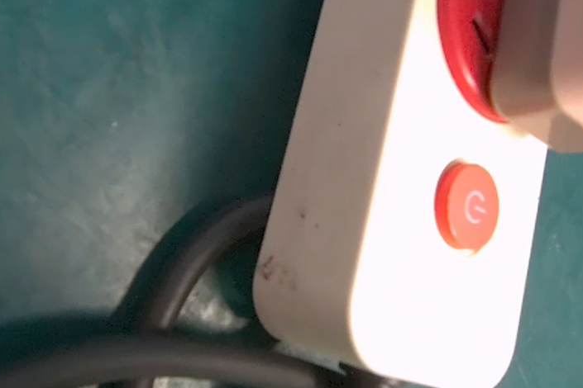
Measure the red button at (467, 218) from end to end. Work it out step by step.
Actual span ≈ 1.5 cm
Edges: (467, 163), (467, 250)
Span in pixels = 250 - 163 = 87 px
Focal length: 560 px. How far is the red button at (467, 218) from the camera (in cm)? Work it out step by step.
Distance from the camera = focal length · actual span / span in pixels = 560 · 1.5 / 87 = 9.7 cm
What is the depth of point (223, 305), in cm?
11.2
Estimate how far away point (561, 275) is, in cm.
18.2
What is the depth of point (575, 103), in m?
0.086
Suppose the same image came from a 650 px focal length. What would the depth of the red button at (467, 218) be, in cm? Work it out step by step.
Distance from the camera = focal length · actual span / span in pixels = 650 · 1.5 / 87 = 11.2 cm
